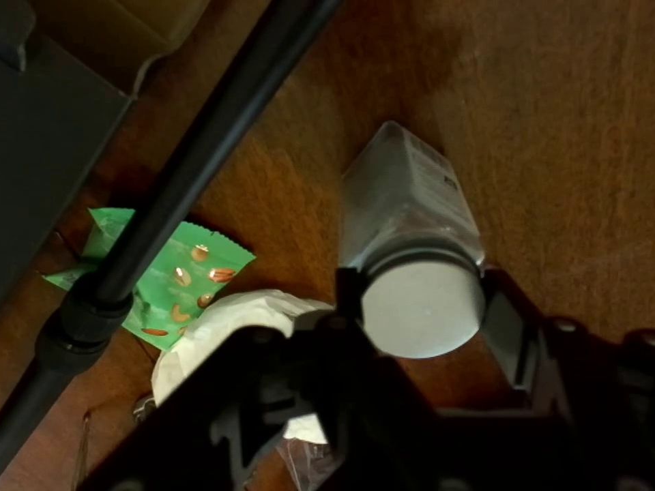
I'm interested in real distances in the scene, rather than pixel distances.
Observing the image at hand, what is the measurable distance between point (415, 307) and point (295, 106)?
12.0 cm

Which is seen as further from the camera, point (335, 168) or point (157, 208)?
point (335, 168)

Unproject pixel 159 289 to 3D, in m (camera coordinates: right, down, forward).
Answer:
(-0.090, 0.024, 0.268)

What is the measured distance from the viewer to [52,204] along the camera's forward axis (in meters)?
0.189

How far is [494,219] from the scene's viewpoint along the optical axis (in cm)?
26.3

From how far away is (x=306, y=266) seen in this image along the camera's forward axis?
284 millimetres

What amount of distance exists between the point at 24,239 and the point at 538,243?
245 mm

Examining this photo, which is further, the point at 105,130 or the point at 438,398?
the point at 438,398

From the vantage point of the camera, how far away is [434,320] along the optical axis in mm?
161

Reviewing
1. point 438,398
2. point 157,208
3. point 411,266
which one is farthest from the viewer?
point 438,398

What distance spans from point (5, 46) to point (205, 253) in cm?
13.9

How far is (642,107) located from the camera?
0.229 meters

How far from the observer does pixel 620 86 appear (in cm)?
22.4

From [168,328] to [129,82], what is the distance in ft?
0.504

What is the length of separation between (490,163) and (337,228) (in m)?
0.084

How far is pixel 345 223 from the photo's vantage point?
20.3cm

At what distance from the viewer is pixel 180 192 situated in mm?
205

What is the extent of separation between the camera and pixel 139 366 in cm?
33.4

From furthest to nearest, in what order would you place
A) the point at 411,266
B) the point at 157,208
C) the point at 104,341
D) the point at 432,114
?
1. the point at 104,341
2. the point at 432,114
3. the point at 157,208
4. the point at 411,266

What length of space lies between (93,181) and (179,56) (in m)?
0.082

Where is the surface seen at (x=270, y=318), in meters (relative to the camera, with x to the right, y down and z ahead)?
(-0.032, 0.041, 0.277)

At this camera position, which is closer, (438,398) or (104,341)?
(104,341)

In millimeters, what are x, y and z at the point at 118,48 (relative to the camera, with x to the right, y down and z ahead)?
(-91, -85, 218)
